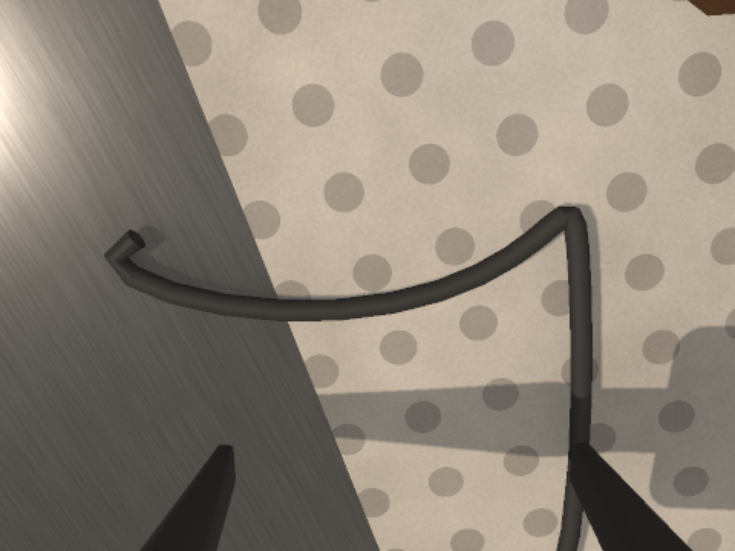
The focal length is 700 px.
Question: Which would be closer to the fingertips, the spot at pixel column 149, row 42 or the spot at pixel column 273, row 320?
Answer: spot at pixel column 273, row 320

Question: what correction lines the end effector up with the spot at pixel column 371, row 352? horizontal and vertical
(in cm) Digits only. Use signs: + is right and up.
Answer: [-0.7, 1.7]

